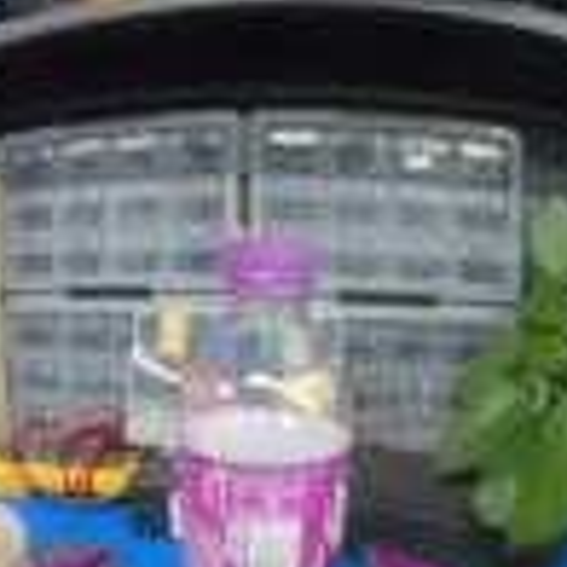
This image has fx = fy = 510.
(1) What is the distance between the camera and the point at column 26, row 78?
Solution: 19.1 in.
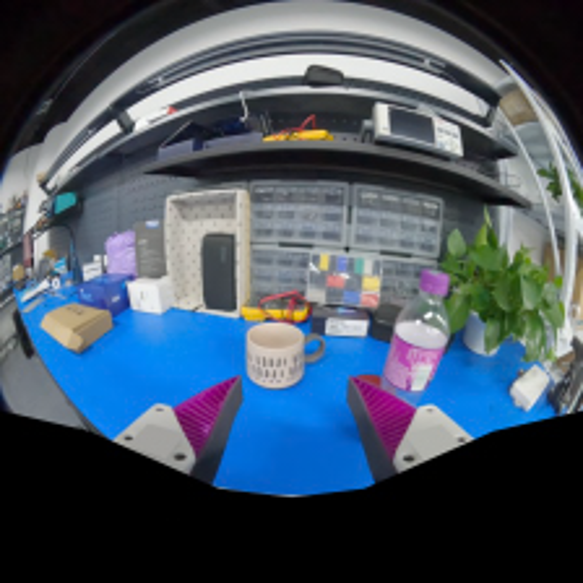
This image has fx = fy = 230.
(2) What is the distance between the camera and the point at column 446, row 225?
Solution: 26.8 in.
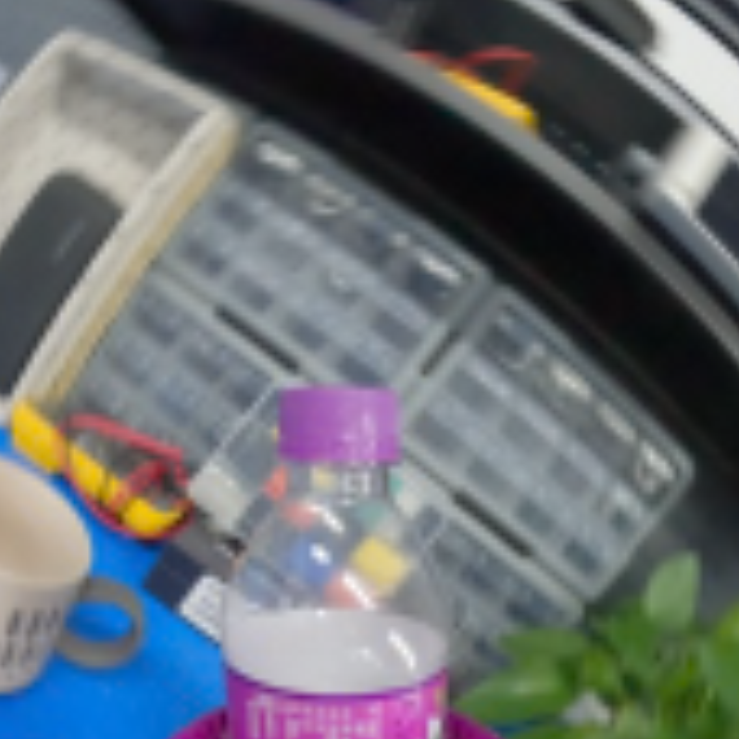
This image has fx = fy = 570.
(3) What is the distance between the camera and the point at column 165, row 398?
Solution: 21.0 in.
